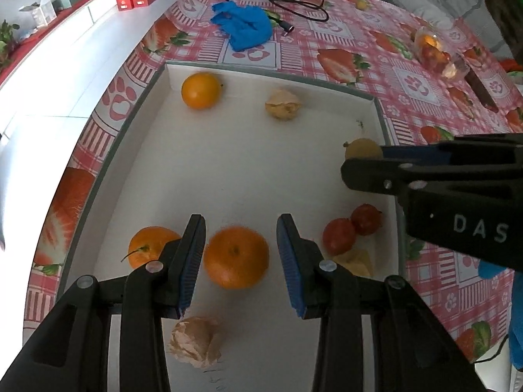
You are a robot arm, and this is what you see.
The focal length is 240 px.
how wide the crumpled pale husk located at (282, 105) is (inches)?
1.2 inches.
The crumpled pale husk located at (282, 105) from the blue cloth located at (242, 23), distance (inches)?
7.4 inches.
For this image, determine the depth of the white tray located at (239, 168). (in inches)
7.3 inches.
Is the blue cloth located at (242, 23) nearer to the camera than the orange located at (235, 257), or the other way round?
The orange.
